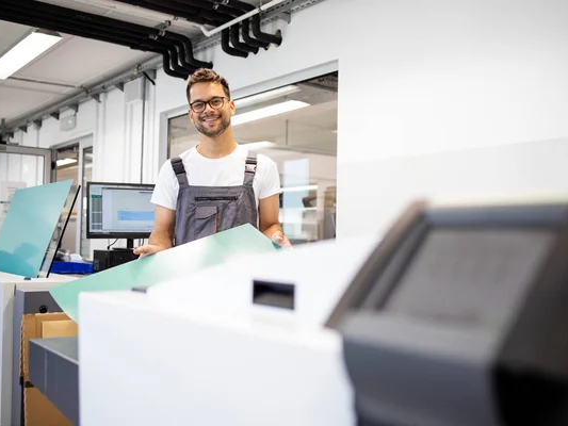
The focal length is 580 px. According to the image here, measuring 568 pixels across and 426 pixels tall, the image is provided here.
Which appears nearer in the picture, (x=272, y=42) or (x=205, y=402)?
(x=205, y=402)

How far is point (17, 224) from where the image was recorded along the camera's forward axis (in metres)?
2.12

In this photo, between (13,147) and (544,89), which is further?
(13,147)

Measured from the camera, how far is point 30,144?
7.08 metres

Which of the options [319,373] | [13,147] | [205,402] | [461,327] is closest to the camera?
[461,327]

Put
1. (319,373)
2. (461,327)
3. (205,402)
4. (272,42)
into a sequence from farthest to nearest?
(272,42)
(205,402)
(319,373)
(461,327)

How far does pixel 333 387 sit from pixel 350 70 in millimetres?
2745

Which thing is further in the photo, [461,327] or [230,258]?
[230,258]

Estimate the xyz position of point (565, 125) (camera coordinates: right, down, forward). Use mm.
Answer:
(1019, -318, 2070)

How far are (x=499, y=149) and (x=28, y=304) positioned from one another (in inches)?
69.8

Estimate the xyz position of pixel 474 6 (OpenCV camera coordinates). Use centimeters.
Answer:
(79, -85, 237)

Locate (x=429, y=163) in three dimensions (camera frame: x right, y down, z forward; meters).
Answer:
(0.64, -0.22, 2.51)

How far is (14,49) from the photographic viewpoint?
4160 mm

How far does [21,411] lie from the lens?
5.76 ft

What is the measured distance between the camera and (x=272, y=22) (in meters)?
3.43

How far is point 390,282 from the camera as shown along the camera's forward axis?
1.01ft

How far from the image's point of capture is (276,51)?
3.41 m

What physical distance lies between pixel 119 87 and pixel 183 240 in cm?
347

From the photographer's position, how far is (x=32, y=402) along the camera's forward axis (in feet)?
5.66

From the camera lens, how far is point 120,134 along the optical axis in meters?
5.02

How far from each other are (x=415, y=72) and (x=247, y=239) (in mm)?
1920

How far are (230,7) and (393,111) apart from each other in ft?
4.06

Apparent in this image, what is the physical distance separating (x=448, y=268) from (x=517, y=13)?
2.25m
